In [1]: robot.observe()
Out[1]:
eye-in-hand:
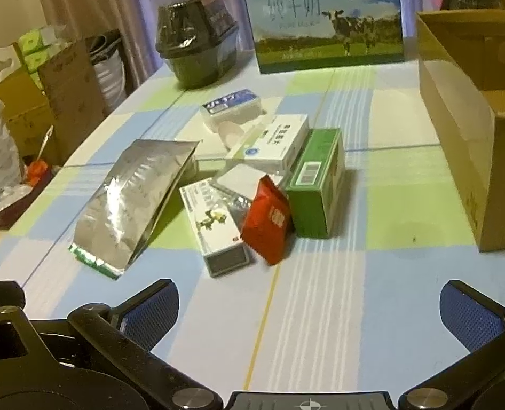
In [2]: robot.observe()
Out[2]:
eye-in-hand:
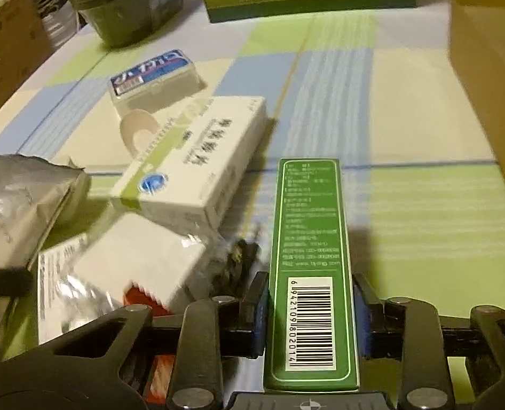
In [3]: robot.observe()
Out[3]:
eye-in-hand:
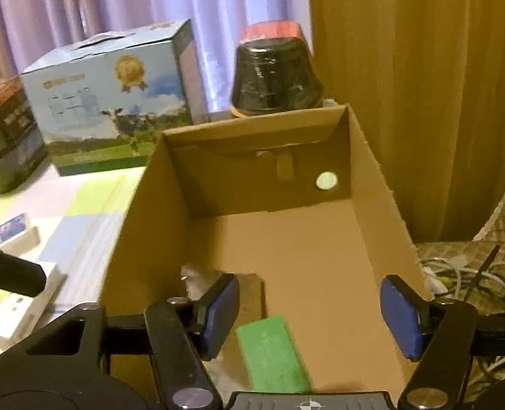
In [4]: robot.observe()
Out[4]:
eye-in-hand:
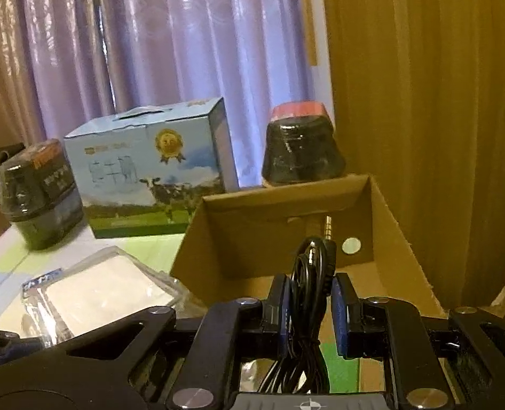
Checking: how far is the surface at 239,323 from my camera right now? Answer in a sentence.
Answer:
It's about 0.089 metres away.
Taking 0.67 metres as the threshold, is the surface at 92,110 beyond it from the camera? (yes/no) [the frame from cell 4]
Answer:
yes
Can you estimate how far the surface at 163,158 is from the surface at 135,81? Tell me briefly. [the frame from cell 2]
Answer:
Somewhere around 0.138 metres.
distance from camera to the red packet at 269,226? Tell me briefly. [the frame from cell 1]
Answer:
0.350 metres from the camera.
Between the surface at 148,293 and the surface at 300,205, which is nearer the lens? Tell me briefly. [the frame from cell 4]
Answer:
The surface at 148,293, it seems.
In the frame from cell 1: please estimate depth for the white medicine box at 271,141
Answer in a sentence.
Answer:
Its depth is about 0.473 metres.
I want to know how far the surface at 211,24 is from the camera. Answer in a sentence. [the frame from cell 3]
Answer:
I'd estimate 1.413 metres.
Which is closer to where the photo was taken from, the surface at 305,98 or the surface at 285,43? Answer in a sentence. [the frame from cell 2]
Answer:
I'd say the surface at 305,98.
